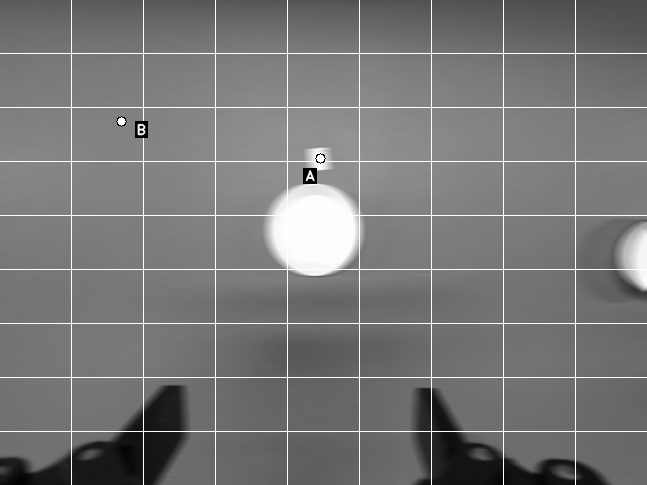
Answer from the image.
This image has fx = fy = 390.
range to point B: 0.533 metres
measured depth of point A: 0.533 metres
